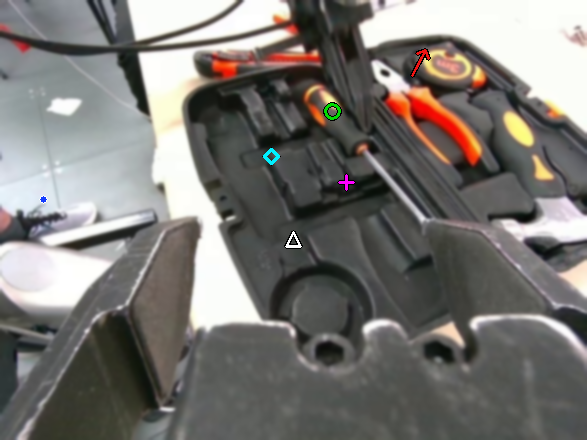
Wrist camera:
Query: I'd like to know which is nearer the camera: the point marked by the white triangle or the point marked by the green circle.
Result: The point marked by the white triangle
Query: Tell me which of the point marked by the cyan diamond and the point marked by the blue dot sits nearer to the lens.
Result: The point marked by the cyan diamond
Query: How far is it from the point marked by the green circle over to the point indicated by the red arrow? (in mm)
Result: 124 millimetres
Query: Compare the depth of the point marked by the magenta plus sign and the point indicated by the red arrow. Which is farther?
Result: The point indicated by the red arrow
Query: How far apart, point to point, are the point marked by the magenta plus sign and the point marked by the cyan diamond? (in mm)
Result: 57 millimetres
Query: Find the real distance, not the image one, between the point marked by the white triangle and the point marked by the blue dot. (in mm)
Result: 1187 millimetres
